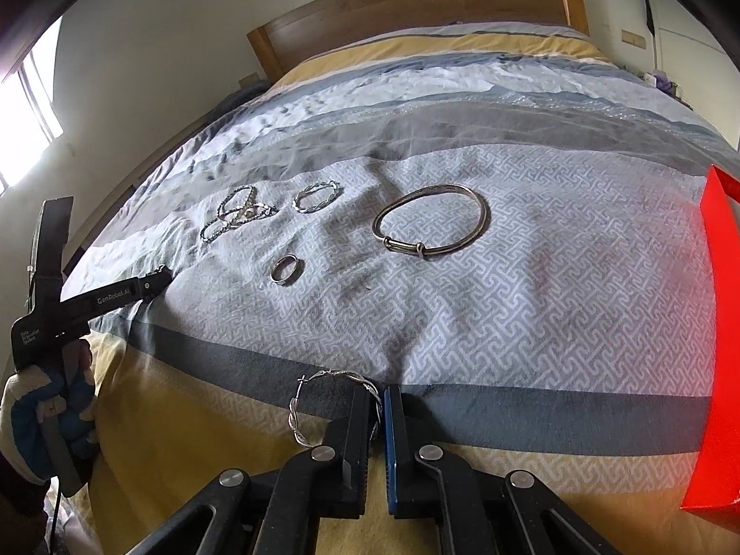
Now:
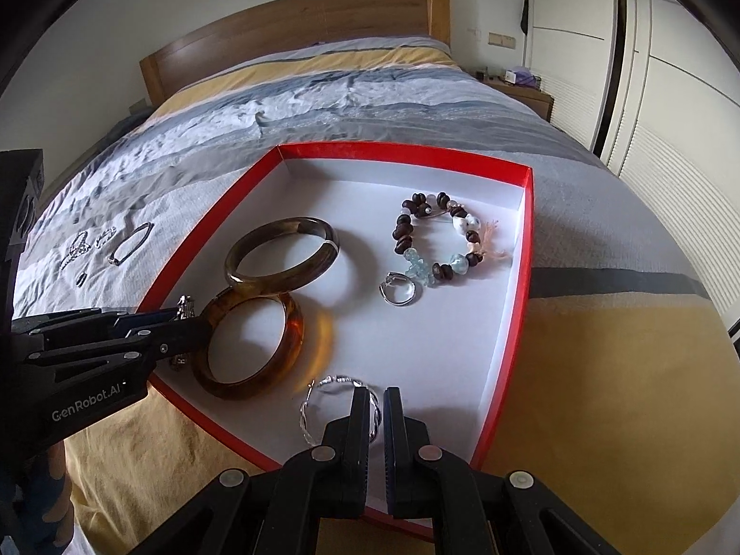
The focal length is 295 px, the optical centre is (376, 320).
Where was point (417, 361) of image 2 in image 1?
out of view
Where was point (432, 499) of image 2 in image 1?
on the gripper
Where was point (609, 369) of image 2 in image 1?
out of view
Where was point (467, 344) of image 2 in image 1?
out of view
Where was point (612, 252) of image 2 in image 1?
out of view
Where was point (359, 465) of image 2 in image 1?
on the gripper
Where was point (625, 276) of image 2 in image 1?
out of view
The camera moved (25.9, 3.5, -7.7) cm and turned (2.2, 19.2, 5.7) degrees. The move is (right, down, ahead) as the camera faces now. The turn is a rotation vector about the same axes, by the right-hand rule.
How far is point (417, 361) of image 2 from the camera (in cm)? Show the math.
Match in image 1: out of view, so can't triangulate
Depth ≈ 14.3 cm
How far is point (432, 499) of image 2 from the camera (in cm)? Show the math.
Match in image 1: it moves with the camera, so can't triangulate
Depth ≈ 6.3 cm
